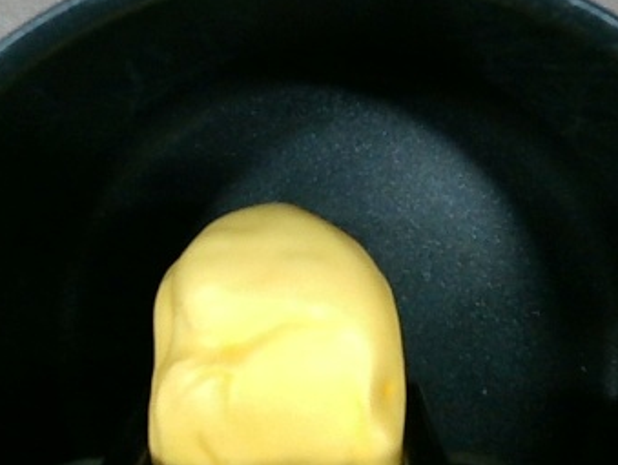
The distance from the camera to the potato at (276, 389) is 12.9 centimetres.
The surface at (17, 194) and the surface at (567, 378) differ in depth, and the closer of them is the surface at (17, 194).
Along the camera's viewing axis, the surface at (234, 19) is 12.6 centimetres out.
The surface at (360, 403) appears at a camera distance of 12.9 centimetres.
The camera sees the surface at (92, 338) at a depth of 19.1 centimetres.
